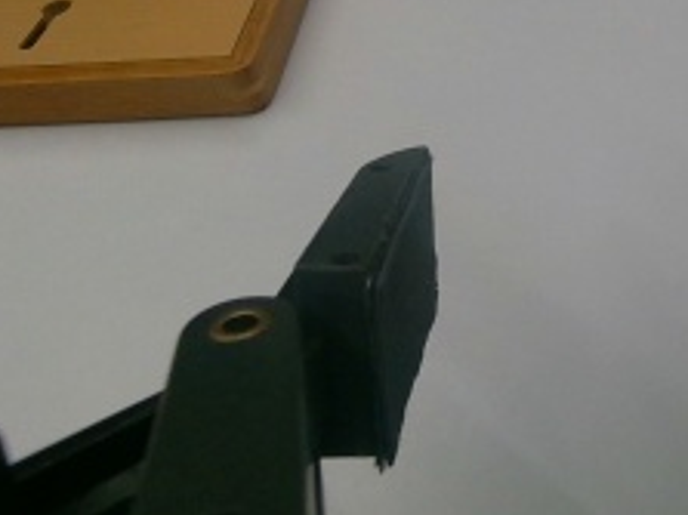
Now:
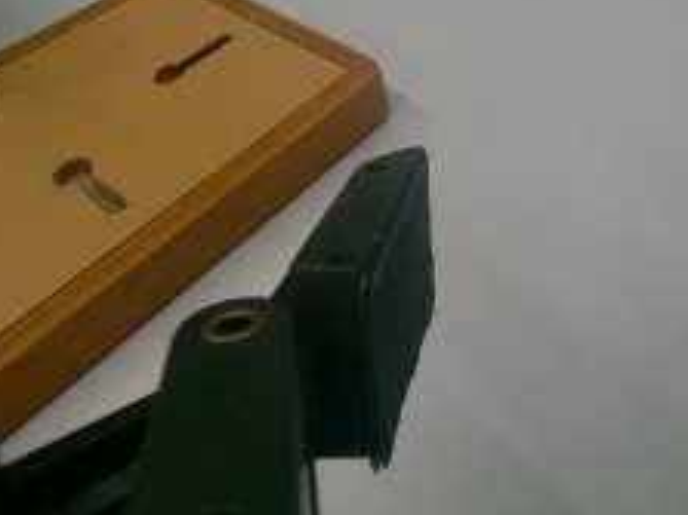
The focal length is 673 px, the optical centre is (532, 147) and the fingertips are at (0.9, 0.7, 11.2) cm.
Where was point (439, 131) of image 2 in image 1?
[434, 118]
